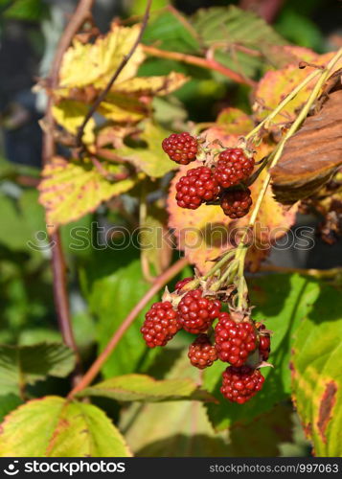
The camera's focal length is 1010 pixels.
the blackberry cluster at pixel (211, 177) range from camera:
30.6cm
the yellow leaf at pixel (79, 188) → the red blackberry at pixel (234, 340) length:
13.0cm
width (the red blackberry at pixel (234, 340)):
1.6cm
Euclidean distance the thorny stem at pixel (126, 326) to the green leaf at pixel (283, 322):
6.4cm
the blackberry cluster at pixel (211, 177) len:
3.2cm
